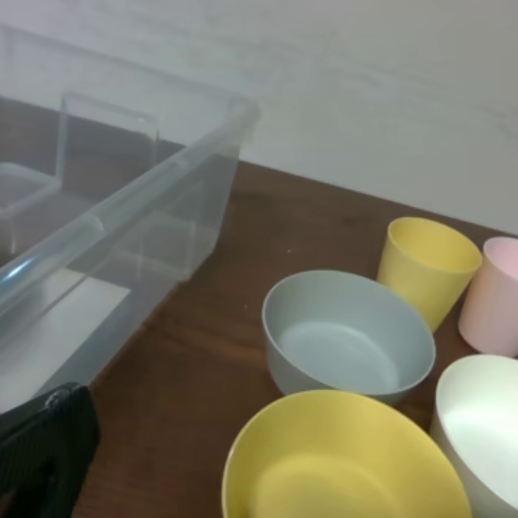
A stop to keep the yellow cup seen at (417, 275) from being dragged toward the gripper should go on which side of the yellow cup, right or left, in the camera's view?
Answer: left
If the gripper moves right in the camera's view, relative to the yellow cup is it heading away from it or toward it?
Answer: toward it
